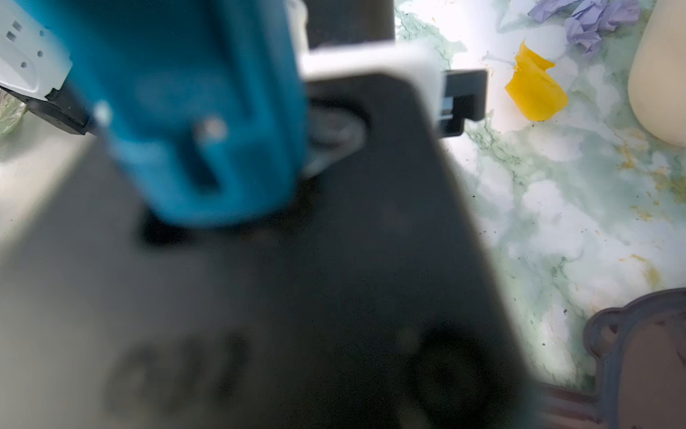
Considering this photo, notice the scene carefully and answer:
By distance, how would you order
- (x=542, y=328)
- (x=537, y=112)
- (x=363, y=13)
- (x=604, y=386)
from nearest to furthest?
(x=363, y=13), (x=604, y=386), (x=542, y=328), (x=537, y=112)

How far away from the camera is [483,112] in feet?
0.30

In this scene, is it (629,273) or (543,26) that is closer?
(629,273)

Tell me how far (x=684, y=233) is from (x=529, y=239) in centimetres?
8.9

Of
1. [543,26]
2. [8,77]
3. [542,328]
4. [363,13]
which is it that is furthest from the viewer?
[8,77]

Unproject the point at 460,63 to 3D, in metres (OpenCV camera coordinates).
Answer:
(0.115, -0.139, 0.287)

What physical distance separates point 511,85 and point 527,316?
0.17 m

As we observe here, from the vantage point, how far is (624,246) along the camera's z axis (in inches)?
7.75

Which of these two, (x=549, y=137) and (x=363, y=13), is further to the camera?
(x=549, y=137)

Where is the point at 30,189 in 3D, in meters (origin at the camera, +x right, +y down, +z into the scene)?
(-0.573, -0.042, 0.561)

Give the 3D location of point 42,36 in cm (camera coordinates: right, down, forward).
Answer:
(-29.8, -16.5, 30.3)

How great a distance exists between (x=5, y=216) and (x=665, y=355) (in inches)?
35.91

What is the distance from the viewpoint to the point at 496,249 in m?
0.23

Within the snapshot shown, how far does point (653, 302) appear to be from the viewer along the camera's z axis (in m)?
0.17

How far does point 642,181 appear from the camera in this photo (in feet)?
0.66

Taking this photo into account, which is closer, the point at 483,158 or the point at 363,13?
the point at 363,13

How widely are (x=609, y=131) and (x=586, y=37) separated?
77 mm

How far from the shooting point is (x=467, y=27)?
0.29 meters

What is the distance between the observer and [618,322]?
179 millimetres

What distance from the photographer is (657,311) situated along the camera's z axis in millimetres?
174

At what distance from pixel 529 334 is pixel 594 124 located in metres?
0.16

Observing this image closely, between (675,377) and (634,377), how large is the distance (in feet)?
0.07

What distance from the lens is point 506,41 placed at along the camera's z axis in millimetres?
274
